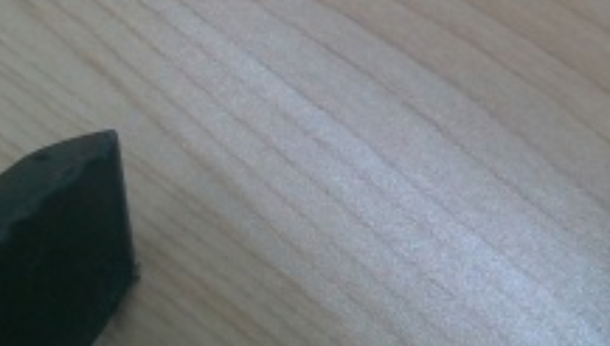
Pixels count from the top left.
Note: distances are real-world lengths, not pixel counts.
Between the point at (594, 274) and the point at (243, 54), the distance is three inches.
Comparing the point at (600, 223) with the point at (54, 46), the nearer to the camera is the point at (600, 223).
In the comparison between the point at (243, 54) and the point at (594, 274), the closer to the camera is the point at (594, 274).
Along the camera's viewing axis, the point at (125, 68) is five inches out.
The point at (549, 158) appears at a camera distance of four inches.
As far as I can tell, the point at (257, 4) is five inches from the camera.
